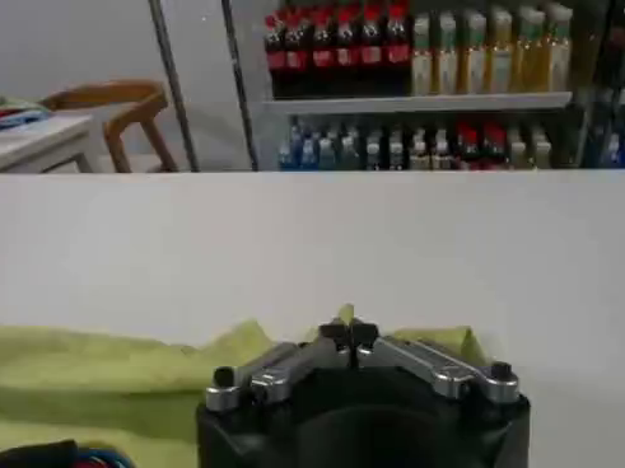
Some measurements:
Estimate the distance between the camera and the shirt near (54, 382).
30.1 centimeters.
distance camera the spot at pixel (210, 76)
193.9 centimeters.
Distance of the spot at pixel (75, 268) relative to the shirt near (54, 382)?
17.9 centimeters.
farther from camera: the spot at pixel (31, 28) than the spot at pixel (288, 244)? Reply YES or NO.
YES.
